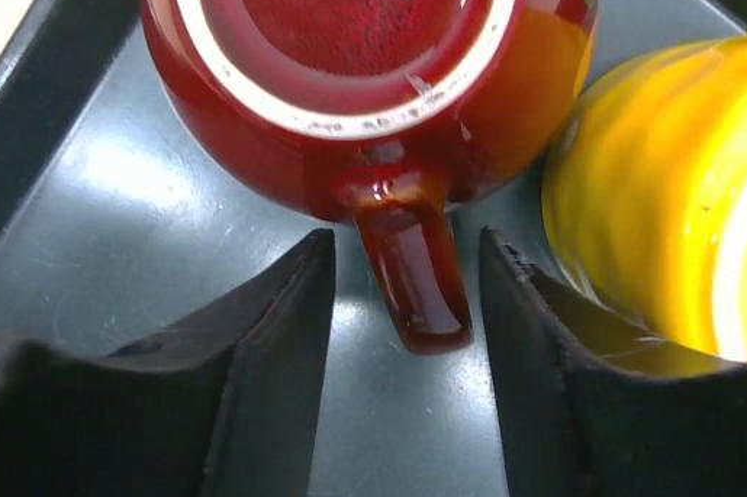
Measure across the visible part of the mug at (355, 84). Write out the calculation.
True span ≈ 8.0 cm
Edge pixels: (164, 84), (582, 84)
Span in the image = 582 - 164 = 418 px
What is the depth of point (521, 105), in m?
0.099
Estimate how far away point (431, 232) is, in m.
0.103
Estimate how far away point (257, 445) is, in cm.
7.2
